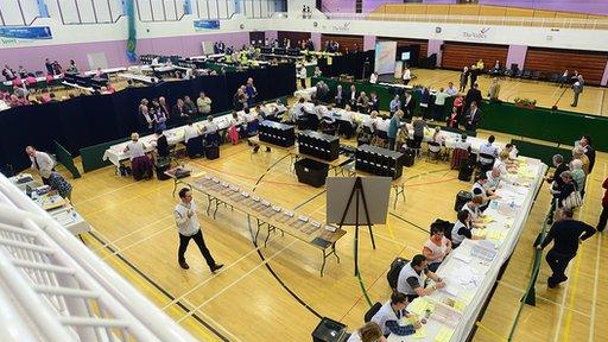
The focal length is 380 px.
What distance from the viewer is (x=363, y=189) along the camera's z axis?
727 centimetres

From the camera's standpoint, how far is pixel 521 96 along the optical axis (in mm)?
22710

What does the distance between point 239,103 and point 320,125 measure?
182 inches

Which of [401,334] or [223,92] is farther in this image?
[223,92]

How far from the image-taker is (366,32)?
113ft

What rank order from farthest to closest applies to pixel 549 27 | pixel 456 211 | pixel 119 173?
1. pixel 549 27
2. pixel 119 173
3. pixel 456 211

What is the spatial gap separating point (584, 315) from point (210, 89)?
17.5 m

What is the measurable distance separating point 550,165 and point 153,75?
986 inches

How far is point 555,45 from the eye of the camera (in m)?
25.0

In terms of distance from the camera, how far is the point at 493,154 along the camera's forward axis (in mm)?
11742

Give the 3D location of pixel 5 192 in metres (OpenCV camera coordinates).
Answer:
(-1.94, 0.14, 2.59)

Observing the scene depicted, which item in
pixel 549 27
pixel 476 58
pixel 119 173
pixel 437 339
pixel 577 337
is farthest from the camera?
pixel 476 58

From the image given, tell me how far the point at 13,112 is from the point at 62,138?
5.57ft

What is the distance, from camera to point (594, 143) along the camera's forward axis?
14.6 meters

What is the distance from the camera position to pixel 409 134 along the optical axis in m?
14.4

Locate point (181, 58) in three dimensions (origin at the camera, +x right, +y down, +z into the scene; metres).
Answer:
(-9.77, -8.97, 31.09)

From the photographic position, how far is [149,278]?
8.55 meters

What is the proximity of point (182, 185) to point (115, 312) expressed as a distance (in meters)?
11.6

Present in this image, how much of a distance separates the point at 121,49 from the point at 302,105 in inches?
889

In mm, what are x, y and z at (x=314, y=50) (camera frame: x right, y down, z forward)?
(1061, -11971, 37929)

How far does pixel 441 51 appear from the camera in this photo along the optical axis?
32328 mm

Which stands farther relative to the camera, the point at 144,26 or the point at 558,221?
the point at 144,26

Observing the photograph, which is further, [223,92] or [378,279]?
[223,92]
